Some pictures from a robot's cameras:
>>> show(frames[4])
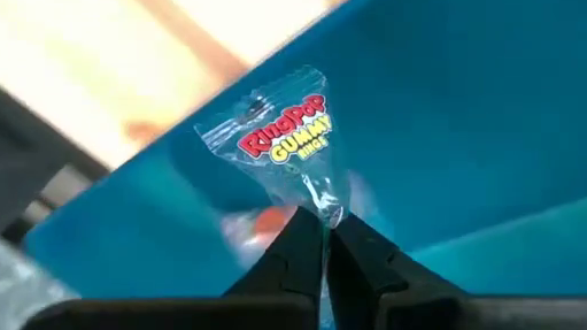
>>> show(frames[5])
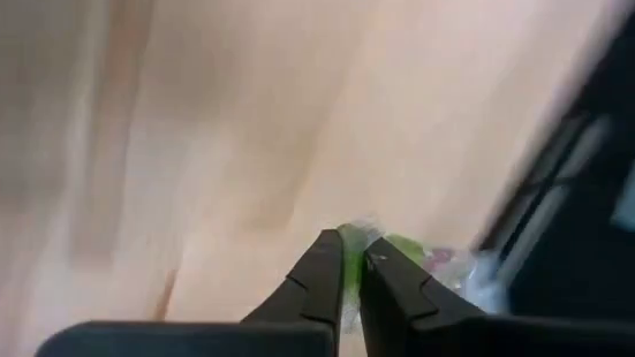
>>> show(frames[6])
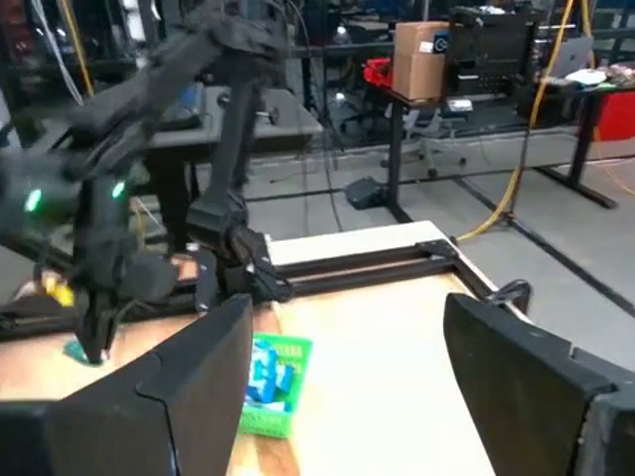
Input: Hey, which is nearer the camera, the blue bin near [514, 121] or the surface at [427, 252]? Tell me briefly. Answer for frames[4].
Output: The blue bin near [514, 121] is closest.
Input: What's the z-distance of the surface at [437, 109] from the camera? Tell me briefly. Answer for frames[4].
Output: Approximately 12.9 centimetres.
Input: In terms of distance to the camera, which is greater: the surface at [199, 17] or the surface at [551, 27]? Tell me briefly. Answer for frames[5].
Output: That's the surface at [551, 27].
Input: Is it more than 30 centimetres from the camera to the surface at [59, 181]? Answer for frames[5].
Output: No
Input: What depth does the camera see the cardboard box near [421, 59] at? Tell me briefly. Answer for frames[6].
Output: 220.3 centimetres, roughly.
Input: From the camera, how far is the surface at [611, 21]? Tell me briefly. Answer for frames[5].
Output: 19.2 centimetres.
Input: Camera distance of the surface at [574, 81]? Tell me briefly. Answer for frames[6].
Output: Estimated at 244.3 centimetres.
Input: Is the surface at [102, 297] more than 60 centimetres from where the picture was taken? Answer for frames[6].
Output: No
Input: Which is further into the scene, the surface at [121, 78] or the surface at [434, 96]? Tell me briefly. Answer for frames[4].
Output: Farther: the surface at [121, 78]
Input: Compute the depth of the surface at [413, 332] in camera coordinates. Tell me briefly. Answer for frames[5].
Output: It's roughly 5.9 centimetres from the lens.
